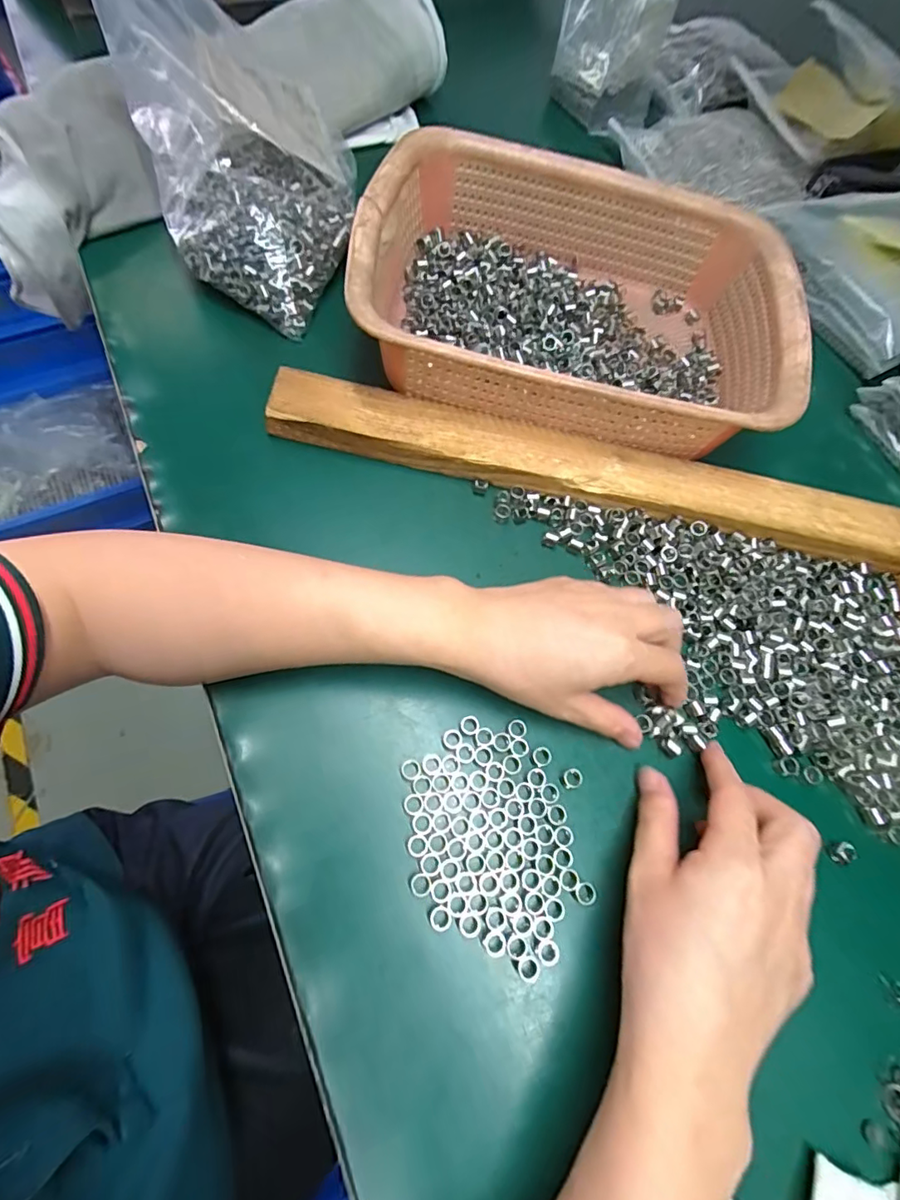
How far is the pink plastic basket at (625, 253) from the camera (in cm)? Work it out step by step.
Opposite edges: (347, 247), (813, 355)
Actual size ≈ 33.4 cm
Size in the image = √((813 - 347)² + (355 - 247)²) = 478 px
Focal length ≈ 510 px
Distance from the camera = focal length × actual size / size in the image = 510 × 33.4 / 478 = 35.6 cm
